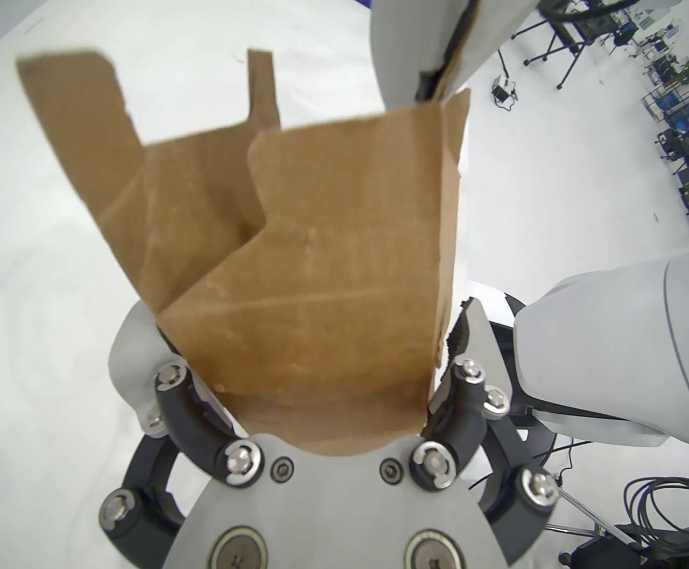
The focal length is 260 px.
### Could you estimate how far the surface at [585, 70] is from the camera? (Unit: meters) Leave out the unit.
3.1

### Tell me the distance from the viewpoint to the surface at [113, 292]. (Unit: meters) Leave out the unit.
0.2

### Looking at this photo, would you say the surface at [244, 328] is nearer to the camera than the surface at [541, 91]? (Y/N)
Y

### Along the viewing direction, how far away is the surface at [500, 131]? (Unit: meters) Leave out the unit.
1.9

### From where this photo was taken, how far away is the surface at [549, 180]? (Unit: meters) Leave out the unit.
2.0

### How far does the surface at [549, 180] sit from the surface at [113, 292]? (Unit: meters) Leave out the unit.
2.7

